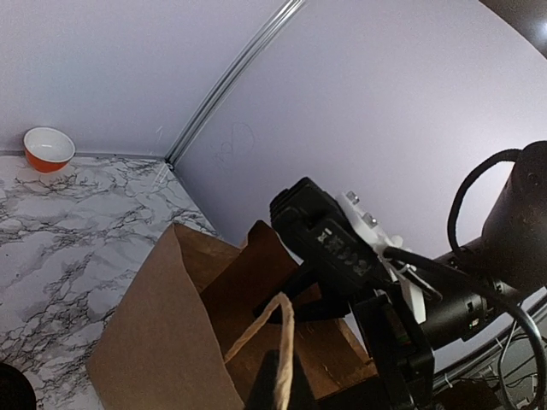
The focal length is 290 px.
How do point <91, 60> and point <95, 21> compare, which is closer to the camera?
point <95, 21>

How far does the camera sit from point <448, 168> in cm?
57.2

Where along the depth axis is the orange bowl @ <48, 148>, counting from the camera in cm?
47.4

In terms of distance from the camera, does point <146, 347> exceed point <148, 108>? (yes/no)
no

